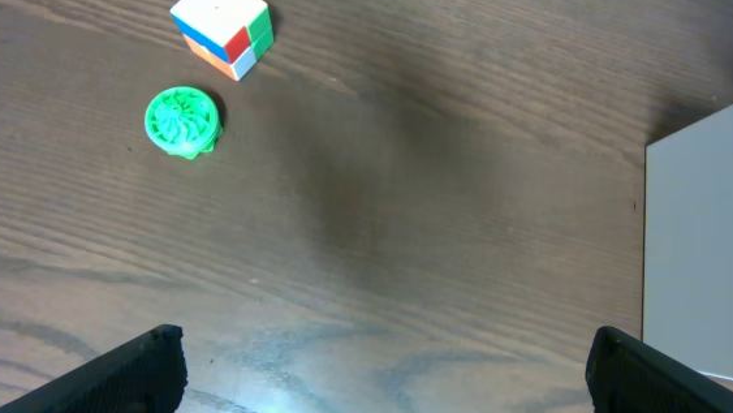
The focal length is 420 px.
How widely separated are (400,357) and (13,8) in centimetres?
42.0

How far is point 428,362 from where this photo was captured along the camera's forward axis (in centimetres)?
31.8

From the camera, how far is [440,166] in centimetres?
35.2

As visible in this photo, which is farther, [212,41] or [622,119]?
[622,119]

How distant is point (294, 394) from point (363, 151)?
0.191 m

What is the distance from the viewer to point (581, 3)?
400 millimetres

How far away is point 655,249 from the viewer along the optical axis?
33.7 cm

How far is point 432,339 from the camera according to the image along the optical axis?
0.321m

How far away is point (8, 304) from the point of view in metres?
0.303

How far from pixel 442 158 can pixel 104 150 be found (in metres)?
0.267

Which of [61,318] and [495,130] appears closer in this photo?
[61,318]

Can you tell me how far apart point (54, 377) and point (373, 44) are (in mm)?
348

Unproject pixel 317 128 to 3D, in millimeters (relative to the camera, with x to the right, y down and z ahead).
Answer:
(-40, -65, 350)

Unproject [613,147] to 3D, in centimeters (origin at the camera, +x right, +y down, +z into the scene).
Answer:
(22.2, -5.3, 36.9)

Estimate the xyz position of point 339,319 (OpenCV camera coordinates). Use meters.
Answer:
(-0.020, 0.085, 0.319)

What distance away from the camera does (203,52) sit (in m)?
0.336

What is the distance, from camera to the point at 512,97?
371mm

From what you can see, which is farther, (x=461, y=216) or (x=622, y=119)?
(x=622, y=119)

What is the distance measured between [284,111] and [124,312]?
192 mm

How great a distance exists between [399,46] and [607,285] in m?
0.270

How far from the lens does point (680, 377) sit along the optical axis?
0.068 meters
